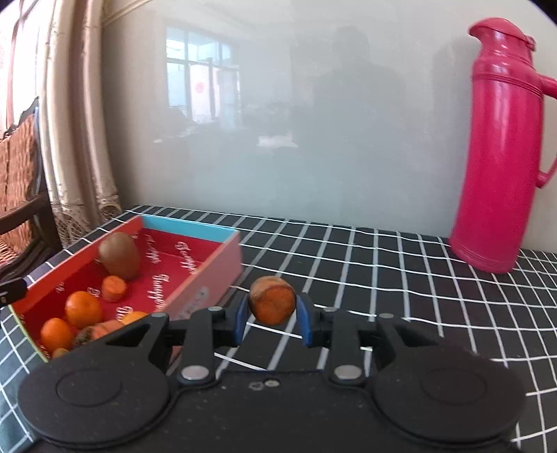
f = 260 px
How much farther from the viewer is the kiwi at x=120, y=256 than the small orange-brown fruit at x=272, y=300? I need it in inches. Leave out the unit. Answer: 5.9
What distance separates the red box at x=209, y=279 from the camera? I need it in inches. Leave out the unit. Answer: 9.5
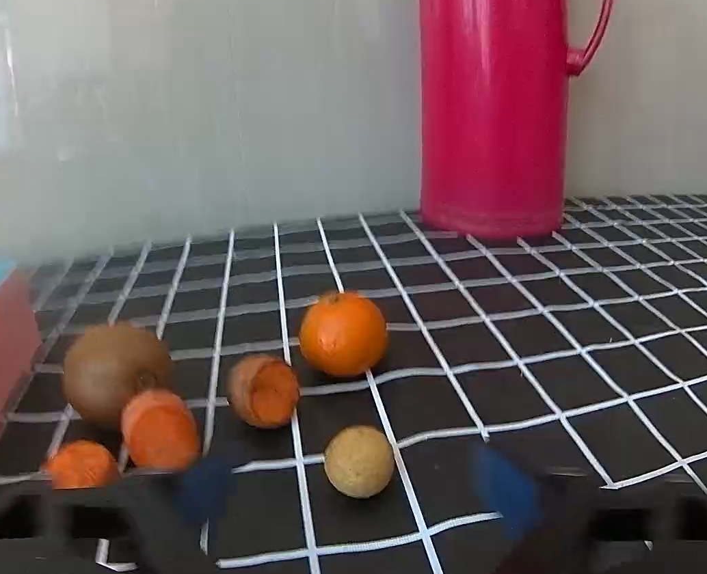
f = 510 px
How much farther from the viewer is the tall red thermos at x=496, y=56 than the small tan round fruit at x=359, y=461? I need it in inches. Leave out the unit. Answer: 7.6
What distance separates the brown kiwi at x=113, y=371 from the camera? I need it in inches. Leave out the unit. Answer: 7.6
